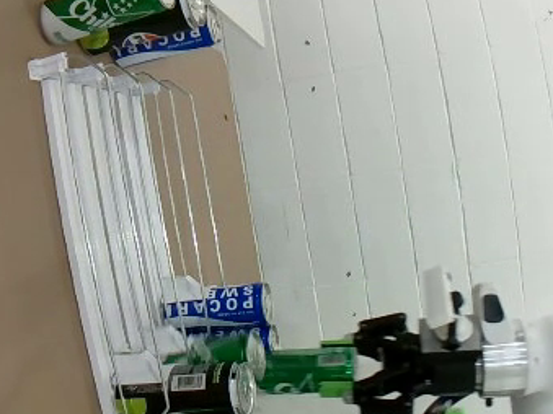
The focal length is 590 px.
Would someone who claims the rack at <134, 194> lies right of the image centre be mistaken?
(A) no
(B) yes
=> B
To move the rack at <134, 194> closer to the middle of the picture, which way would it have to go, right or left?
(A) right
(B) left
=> A
